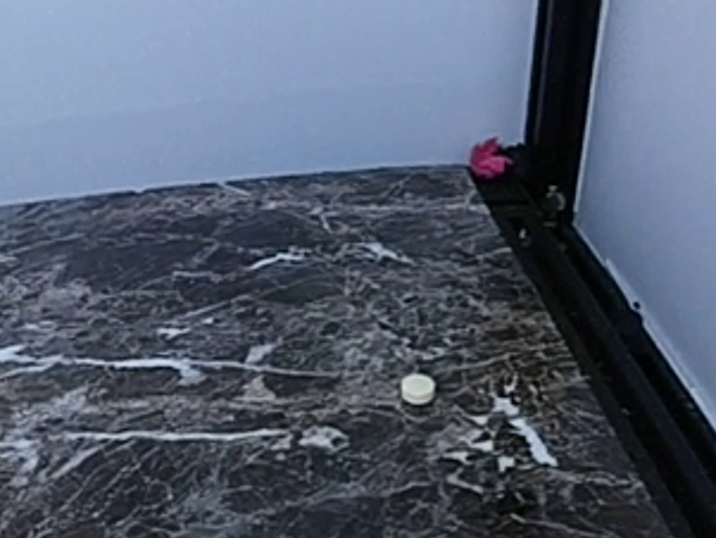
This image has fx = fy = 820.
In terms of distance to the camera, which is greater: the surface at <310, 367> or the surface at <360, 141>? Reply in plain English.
the surface at <360, 141>

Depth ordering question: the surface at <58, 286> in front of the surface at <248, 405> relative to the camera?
No

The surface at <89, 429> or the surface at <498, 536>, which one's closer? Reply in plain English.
The surface at <498, 536> is in front.

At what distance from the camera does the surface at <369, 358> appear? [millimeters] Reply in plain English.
It's about 323 mm away.

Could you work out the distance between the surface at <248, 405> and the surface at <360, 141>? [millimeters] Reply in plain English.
roughly 244 mm

